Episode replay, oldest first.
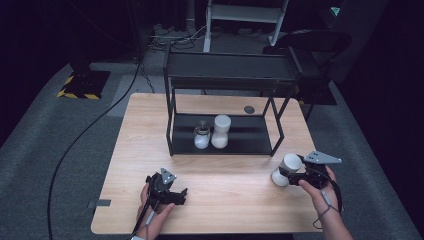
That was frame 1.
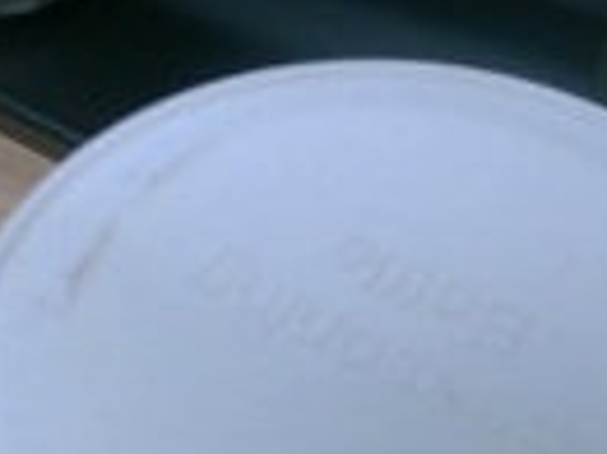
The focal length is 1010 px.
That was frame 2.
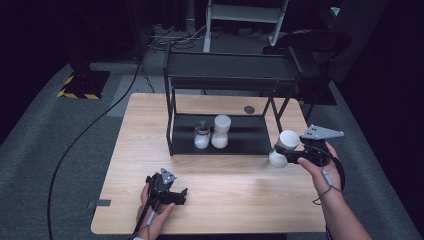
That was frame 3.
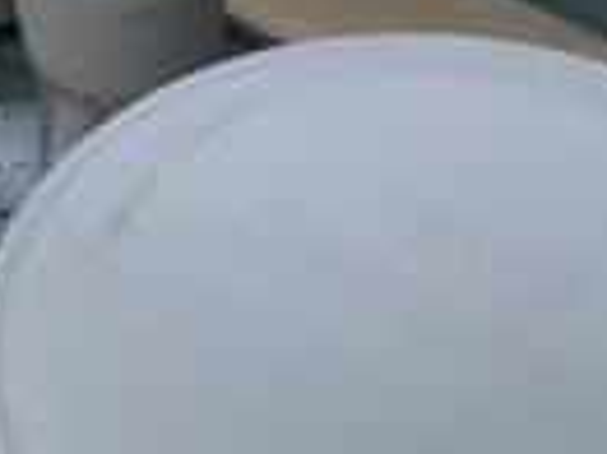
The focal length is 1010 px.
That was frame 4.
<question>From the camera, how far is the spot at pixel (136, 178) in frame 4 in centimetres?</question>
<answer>8.5</answer>
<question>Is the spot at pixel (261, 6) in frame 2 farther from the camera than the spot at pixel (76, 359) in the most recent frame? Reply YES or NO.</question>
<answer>YES</answer>
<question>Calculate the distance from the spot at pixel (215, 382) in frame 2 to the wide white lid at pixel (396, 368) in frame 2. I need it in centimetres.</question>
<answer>1.3</answer>
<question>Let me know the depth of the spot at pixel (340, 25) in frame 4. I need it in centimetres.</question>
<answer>51.7</answer>
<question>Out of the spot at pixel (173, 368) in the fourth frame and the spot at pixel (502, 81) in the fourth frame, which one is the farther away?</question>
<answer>spot at pixel (502, 81) in the fourth frame</answer>
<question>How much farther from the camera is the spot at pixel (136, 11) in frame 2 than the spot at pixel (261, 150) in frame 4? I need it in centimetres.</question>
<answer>22.1</answer>
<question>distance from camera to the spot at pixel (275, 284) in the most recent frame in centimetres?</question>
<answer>7.6</answer>
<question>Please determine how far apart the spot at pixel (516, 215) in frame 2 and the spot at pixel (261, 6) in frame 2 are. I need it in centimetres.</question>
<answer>24.3</answer>
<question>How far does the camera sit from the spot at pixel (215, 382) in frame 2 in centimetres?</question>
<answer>6.9</answer>
